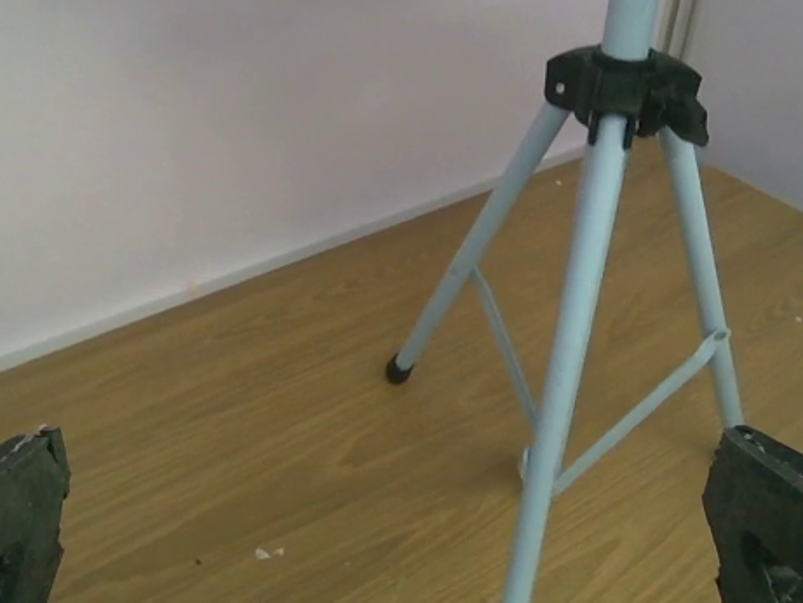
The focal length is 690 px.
[request] Would a robot that picked up the stand seen at (x=629, y=91) and carried it to the tripod feet seen at (x=398, y=377) need to move it farther from the camera or closer to the camera?
A. closer
B. farther
[reply] B
[request] which direction does the stand seen at (x=629, y=91) need to be dragged to reach the tripod feet seen at (x=398, y=377), right or left?
A. right
B. left
[reply] B
[request] With the stand seen at (x=629, y=91) as the fixed target, is the tripod feet seen at (x=398, y=377) moved down or up in the image?
A. down
B. up
[reply] B
